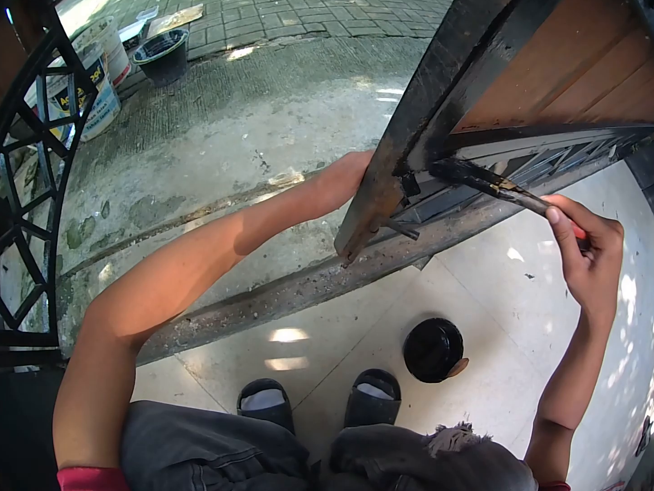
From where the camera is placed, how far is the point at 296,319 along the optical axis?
578 mm

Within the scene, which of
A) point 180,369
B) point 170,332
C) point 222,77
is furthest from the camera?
point 222,77

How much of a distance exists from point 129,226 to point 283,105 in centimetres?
64.9

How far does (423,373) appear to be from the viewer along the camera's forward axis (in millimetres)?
538

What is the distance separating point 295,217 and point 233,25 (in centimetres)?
158.0

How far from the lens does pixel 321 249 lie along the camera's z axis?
2.119 ft

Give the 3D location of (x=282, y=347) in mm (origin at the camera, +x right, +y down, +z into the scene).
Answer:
(-99, 216, 559)

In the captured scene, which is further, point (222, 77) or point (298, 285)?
point (222, 77)

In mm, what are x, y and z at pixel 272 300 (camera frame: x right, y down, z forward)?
(-132, 129, 646)

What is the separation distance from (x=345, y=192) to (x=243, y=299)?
42.8 centimetres

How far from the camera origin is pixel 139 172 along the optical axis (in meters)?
0.759

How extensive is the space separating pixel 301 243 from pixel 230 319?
0.827ft

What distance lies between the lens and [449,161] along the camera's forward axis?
0.247 m

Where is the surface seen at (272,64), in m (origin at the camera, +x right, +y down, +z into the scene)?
(-0.256, -0.777, 1.004)

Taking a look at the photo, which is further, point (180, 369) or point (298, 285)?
point (298, 285)

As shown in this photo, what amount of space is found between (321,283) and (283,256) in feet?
0.380

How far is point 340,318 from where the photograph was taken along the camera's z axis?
583 millimetres

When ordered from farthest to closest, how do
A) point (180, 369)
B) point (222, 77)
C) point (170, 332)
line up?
point (222, 77) → point (170, 332) → point (180, 369)

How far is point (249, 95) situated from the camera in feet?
3.028

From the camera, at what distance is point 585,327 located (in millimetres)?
185

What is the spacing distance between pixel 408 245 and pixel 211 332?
0.552 metres

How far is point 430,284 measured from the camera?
62.8 cm

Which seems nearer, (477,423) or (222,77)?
(477,423)
